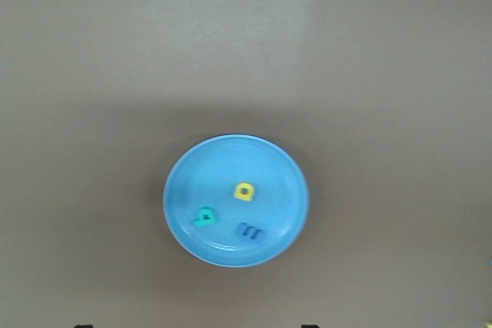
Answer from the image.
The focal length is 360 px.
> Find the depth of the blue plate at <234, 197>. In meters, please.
It's roughly 0.509 m from the lens.
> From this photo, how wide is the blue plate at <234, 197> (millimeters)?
Something like 199 mm.
